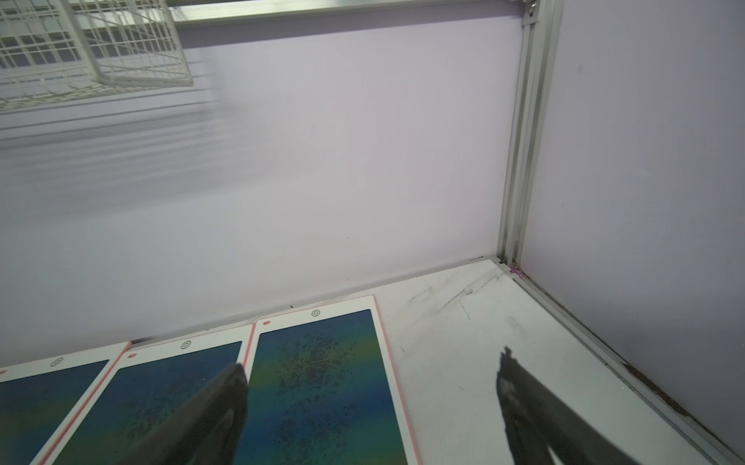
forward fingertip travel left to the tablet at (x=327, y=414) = 0.108 m
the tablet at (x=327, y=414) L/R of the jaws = Left
